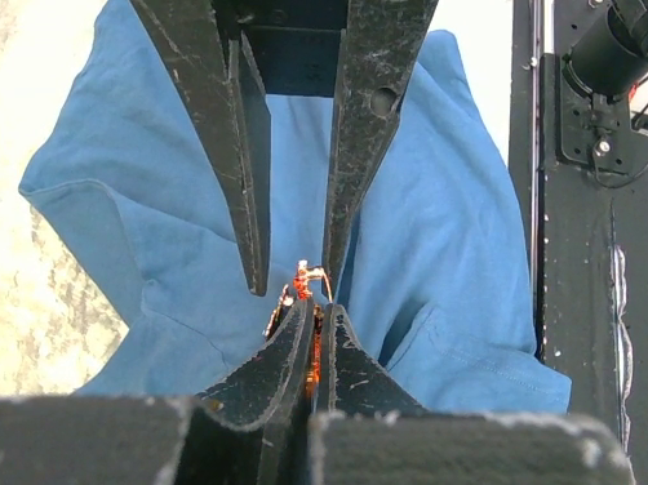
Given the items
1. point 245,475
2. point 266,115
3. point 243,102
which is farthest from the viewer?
point 266,115

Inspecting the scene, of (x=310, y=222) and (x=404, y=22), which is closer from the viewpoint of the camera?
(x=404, y=22)

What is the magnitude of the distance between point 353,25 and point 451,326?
0.276 meters

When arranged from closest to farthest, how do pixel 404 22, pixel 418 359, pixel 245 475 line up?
pixel 245 475, pixel 404 22, pixel 418 359

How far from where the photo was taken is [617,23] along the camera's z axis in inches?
15.76

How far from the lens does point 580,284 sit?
39.2 cm

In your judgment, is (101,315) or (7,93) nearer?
(101,315)

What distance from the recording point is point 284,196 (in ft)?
1.241

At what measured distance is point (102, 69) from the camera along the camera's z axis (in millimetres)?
388

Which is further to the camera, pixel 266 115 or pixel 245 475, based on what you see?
pixel 266 115

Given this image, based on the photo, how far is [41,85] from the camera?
384 millimetres

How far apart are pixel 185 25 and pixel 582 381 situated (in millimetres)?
366

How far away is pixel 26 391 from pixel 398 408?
0.311 m

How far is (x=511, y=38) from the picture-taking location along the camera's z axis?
475 mm

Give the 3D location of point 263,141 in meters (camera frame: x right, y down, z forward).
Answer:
(-0.020, -0.034, 0.170)

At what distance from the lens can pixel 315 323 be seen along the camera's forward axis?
0.419ft

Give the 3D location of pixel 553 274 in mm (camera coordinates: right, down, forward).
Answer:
(182, 25, 392)

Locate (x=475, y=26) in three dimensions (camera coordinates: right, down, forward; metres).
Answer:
(0.143, -0.203, 0.473)

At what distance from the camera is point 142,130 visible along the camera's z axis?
37.8 cm

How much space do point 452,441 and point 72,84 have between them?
42.6 cm

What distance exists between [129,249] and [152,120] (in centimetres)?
10.1

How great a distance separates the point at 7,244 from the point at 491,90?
40.0 centimetres

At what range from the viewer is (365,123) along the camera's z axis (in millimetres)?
140
